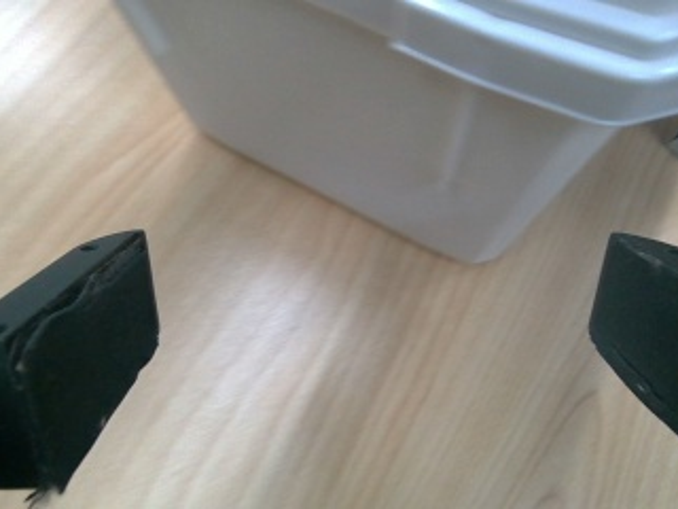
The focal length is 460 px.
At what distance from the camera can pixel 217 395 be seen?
7.27 inches

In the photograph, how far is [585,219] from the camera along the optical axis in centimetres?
20.0

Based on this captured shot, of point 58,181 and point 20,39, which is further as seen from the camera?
point 20,39

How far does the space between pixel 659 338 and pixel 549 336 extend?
0.387ft

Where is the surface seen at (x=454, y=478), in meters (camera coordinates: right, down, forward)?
(0.043, 0.083, 0.170)

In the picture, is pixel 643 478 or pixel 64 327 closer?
pixel 64 327

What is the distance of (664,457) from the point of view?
0.549ft

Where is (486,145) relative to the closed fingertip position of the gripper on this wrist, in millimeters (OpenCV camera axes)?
(30, -32, 16)

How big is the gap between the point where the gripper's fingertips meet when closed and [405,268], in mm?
88

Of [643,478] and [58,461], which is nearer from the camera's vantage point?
[58,461]

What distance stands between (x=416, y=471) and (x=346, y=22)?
0.15 metres

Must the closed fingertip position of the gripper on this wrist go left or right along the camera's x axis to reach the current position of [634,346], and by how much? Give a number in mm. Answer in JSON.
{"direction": "right", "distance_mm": 40}

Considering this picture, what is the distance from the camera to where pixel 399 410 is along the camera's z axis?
0.18 m

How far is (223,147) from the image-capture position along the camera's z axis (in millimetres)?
223

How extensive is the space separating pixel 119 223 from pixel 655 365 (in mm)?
209

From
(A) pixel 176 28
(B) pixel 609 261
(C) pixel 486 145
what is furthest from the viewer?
(A) pixel 176 28

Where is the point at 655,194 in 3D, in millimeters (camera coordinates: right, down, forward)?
(142, -27, 202)

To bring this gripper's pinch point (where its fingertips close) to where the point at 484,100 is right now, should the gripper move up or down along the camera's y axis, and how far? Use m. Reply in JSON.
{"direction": "up", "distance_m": 0.041}

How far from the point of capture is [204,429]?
18.1cm

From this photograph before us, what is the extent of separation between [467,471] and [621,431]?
0.200ft

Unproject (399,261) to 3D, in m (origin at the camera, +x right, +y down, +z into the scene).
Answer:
(0.026, 0.003, 0.198)

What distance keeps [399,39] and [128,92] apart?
0.607ft

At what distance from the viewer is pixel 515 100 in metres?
0.11

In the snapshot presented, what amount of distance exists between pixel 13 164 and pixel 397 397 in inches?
8.42

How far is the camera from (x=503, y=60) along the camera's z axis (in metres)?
0.10

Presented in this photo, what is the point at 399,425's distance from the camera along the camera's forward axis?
0.581ft

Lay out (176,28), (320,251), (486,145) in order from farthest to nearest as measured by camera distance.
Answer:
1. (320,251)
2. (176,28)
3. (486,145)
